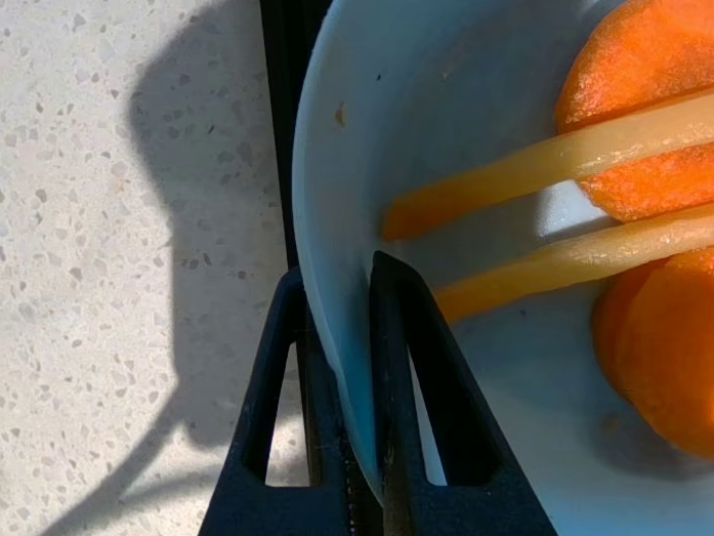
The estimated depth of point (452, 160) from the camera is 0.143 m.
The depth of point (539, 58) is 0.139 m.
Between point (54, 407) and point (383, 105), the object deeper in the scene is point (54, 407).
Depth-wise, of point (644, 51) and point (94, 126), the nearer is point (644, 51).
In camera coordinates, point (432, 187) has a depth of 0.138 m.
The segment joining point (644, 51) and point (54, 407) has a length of 0.169 m.
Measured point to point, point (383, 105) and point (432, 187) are 0.019 m apart.
